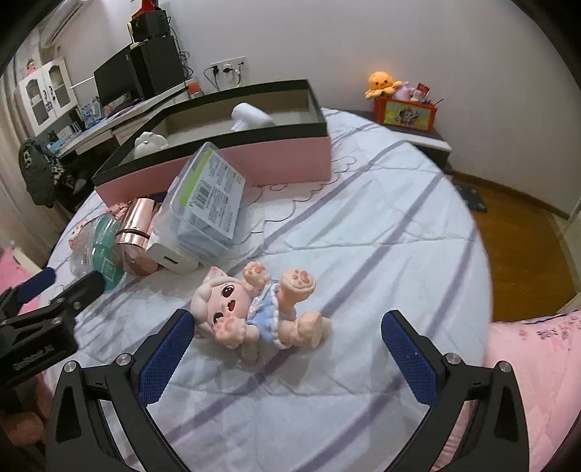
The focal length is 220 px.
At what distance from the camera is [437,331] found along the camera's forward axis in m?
0.11

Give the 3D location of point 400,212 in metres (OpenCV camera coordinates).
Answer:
(0.096, -0.031, 0.170)

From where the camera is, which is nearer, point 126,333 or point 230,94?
point 126,333

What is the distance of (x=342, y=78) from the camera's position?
0.98 m

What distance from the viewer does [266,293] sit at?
107 mm

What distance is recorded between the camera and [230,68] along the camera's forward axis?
3.294 feet

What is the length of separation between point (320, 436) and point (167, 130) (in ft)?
1.62

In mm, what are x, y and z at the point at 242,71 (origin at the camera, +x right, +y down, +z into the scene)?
(-268, -1078, 1027)

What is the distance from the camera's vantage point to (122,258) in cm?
14.9

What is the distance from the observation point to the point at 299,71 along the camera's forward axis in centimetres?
99.4

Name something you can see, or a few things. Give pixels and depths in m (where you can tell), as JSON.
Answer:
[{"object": "pig doll", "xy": [254, 312], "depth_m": 0.103}, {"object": "striped bedspread", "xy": [363, 232], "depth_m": 0.161}, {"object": "pink blanket", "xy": [537, 363]}, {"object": "clear plastic case", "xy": [207, 203]}]

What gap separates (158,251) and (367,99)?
4.563ft

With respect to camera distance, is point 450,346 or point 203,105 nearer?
point 450,346

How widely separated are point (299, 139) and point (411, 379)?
0.606 feet

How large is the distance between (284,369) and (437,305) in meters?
0.10

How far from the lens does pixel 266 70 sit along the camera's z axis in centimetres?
101.2

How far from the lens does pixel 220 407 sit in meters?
0.10

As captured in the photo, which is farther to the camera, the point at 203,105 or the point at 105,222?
the point at 203,105
